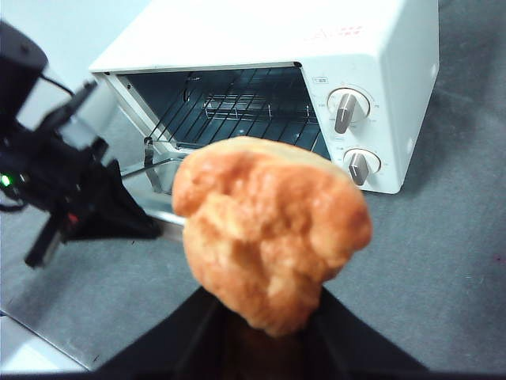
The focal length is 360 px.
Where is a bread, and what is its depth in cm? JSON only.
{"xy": [269, 230], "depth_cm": 8.0}
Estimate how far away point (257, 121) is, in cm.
55.8
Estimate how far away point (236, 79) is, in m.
0.558
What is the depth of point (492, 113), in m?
0.433
